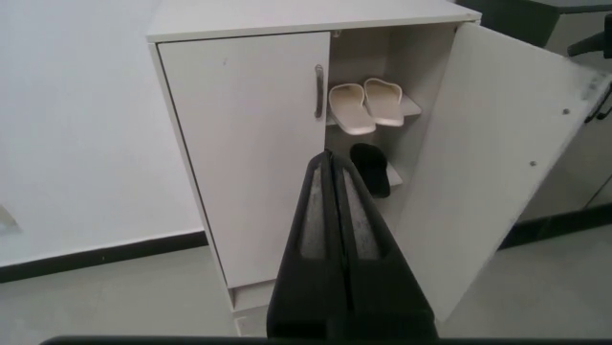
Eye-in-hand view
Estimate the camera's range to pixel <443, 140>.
612 mm.
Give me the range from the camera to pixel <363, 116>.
604 mm.
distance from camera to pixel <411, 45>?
652 mm.
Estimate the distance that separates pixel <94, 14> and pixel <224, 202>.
428 mm.
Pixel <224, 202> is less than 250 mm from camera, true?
No.
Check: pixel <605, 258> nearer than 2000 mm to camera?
Yes.
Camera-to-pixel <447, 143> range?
602 mm.
